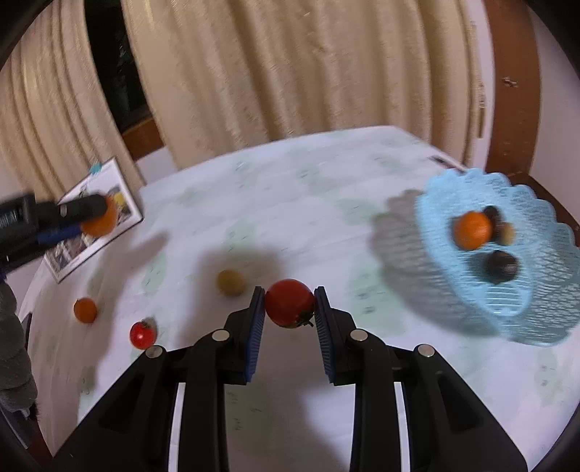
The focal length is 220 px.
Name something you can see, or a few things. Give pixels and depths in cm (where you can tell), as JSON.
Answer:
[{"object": "blue basket", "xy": [544, 312]}, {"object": "yellow fruit", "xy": [230, 281], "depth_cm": 19.6}, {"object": "red tomato", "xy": [289, 303], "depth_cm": 10.8}, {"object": "bench", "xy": [290, 203], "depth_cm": 29.5}, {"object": "small orange fruit", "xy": [473, 231], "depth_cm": 15.7}, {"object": "small tomato", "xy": [142, 334], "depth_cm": 16.4}]

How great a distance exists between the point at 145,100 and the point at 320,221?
864 millimetres

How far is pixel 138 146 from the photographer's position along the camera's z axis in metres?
0.600

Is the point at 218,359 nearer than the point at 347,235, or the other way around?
the point at 218,359

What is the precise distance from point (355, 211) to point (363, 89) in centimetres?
61.1

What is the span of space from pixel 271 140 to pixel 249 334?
0.700 meters

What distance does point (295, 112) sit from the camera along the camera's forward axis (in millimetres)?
639

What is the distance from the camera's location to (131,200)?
1.146 ft

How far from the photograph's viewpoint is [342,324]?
0.084 m

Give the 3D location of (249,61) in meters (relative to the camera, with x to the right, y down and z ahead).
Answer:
(-0.113, -0.520, 0.496)

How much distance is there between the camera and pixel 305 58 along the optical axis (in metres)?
0.488

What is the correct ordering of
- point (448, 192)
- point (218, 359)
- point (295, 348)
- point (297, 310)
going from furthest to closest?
point (448, 192) > point (295, 348) > point (297, 310) > point (218, 359)

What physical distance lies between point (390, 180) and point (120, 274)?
1.403ft

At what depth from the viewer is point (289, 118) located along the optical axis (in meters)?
0.558

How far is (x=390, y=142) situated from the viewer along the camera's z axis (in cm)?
38.8

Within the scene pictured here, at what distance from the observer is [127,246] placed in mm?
317

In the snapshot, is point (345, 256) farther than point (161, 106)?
No

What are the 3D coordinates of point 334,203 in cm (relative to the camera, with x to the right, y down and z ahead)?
(5.9, -4.4, 27.7)
